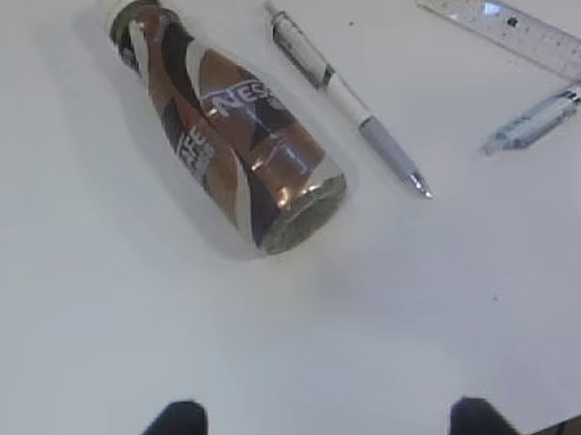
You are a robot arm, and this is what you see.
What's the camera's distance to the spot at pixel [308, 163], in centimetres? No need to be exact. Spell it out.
Thirty-seven centimetres.
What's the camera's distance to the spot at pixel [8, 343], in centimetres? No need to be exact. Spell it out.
Thirty-nine centimetres.
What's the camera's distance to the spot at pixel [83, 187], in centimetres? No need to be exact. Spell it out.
Forty-two centimetres.
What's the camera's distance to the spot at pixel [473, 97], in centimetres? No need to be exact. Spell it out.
Forty-five centimetres.
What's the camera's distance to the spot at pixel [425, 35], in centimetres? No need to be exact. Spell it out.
Forty-seven centimetres.
